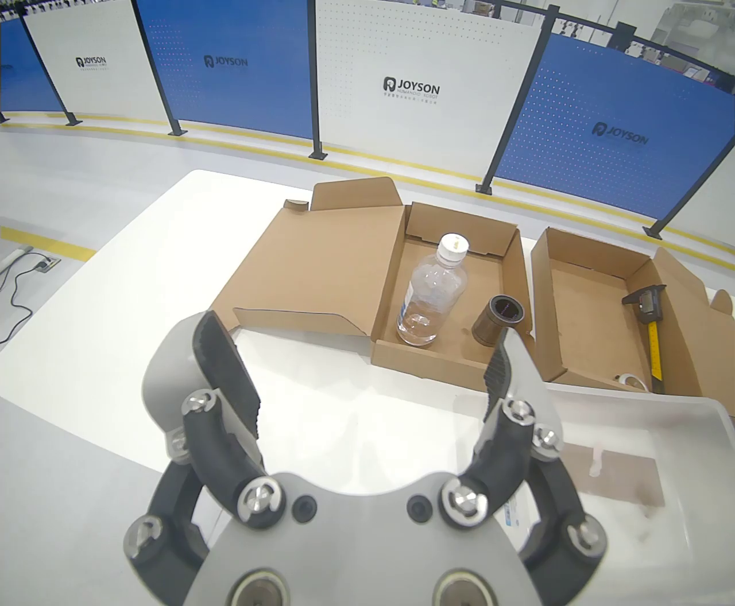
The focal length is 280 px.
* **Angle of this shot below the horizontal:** 53°
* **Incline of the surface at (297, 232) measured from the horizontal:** 12°
